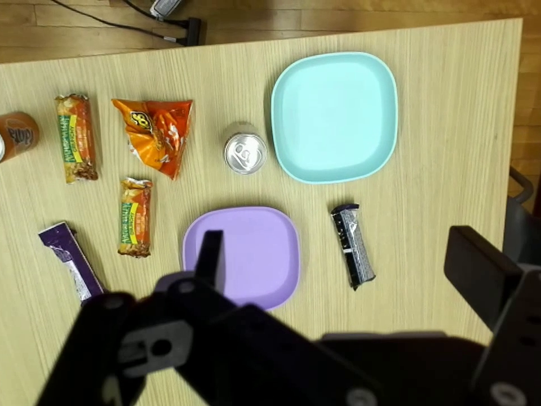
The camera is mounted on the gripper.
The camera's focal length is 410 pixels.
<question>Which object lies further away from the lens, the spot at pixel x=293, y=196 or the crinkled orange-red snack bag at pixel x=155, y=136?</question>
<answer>The spot at pixel x=293, y=196 lies farther out.</answer>
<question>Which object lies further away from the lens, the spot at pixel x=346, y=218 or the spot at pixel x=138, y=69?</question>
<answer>The spot at pixel x=346, y=218 lies farther out.</answer>
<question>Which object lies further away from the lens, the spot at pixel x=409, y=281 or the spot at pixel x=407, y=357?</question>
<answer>The spot at pixel x=409, y=281 lies farther out.</answer>
